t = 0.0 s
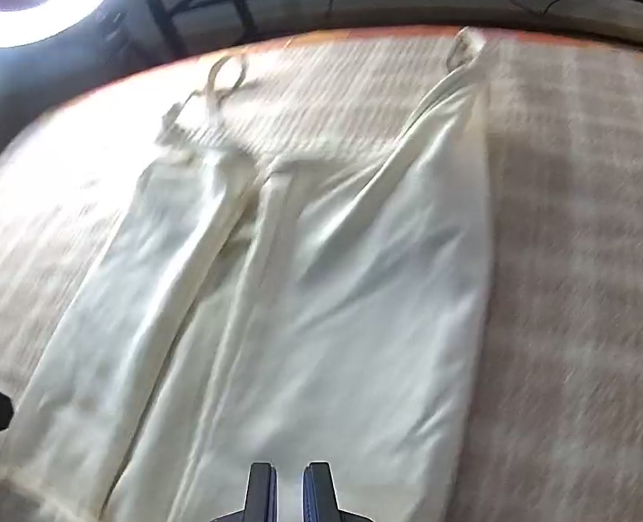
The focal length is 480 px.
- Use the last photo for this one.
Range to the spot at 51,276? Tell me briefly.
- Somewhere near 259 millimeters.
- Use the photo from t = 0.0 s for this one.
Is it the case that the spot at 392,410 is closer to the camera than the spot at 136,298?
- yes
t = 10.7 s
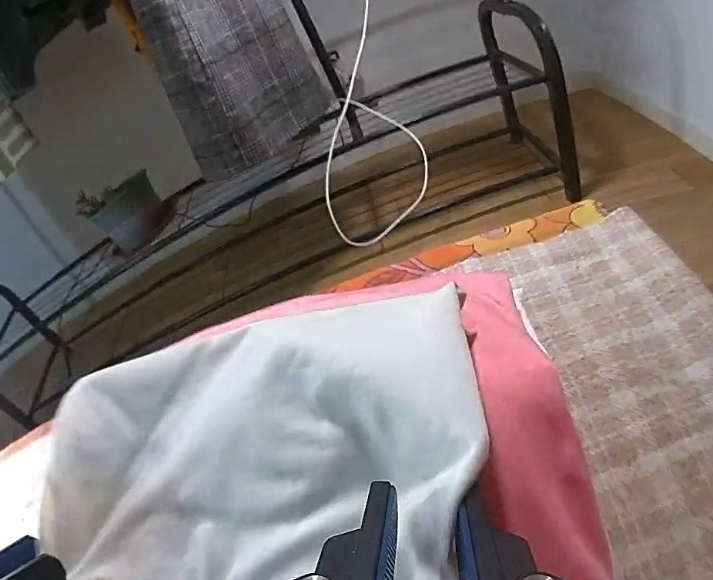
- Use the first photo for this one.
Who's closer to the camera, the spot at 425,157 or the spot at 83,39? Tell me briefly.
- Looks like the spot at 425,157.
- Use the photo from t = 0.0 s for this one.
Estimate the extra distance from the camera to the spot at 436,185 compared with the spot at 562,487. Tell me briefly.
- Roughly 69 millimeters farther from the camera.
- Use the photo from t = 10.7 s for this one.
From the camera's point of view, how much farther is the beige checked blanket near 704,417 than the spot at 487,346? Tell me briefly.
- Around 33 millimeters deeper.
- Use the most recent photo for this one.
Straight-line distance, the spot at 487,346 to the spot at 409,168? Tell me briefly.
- Somewhere around 1036 millimeters.
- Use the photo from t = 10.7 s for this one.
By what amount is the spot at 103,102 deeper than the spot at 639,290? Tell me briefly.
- Approximately 817 millimeters.
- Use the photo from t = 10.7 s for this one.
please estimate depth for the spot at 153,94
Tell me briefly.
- I'd say 1078 millimeters.
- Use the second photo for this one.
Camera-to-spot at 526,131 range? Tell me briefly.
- It's roughly 960 millimeters from the lens.
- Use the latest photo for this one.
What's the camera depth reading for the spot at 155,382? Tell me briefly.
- Its depth is about 206 millimeters.
